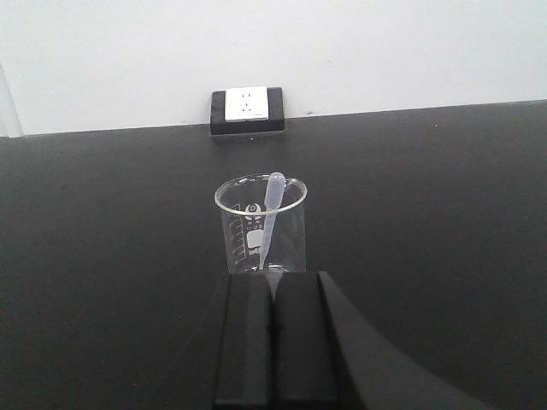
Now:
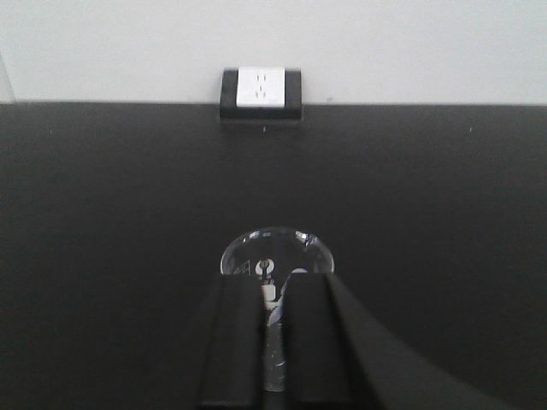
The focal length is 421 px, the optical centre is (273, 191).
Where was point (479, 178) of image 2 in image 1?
[444, 158]
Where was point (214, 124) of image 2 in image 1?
[206, 138]
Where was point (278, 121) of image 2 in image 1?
[263, 133]
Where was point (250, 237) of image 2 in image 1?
[238, 180]
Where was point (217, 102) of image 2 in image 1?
[208, 121]
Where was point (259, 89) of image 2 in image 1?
[245, 105]
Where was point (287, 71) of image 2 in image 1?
[269, 88]
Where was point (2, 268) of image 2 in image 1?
[22, 249]
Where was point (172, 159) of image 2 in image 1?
[169, 165]
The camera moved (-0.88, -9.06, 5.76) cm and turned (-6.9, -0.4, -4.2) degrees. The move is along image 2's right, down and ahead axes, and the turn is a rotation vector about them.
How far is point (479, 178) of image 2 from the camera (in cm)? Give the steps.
In image 1: (444, 158)
Lens distortion: small
Corrected for the turn = (444, 158) rotated by (6.9, 0.4, 4.2) degrees = (454, 119)
Disparity in y = 119 - 178 = -59 px
Pixels from centre = 119 - 191 = -72 px
Depth = (focal length · move down - pixels from centre · move ahead) / disparity = (421 · (-9.06) - (-72) · 5.76) / (-59) = (-3814.26 - (-414.72)) / (-59) = -3399.54 / (-59) = 57.6 cm
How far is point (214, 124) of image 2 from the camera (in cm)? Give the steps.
In image 1: (206, 138)
Lens distortion: small
Corrected for the turn = (206, 138) rotated by (6.9, 0.4, 4.2) degrees = (214, 81)
Disparity in y = 81 - 124 = -43 px
Pixels from centre = 81 - 191 = -110 px
Depth = (focal length · move down - pixels from centre · move ahead) / disparity = (421 · (-9.06) - (-110) · 5.76) / (-43) = (-3814.26 - (-633.6)) / (-43) = -3180.66 / (-43) = 74.0 cm
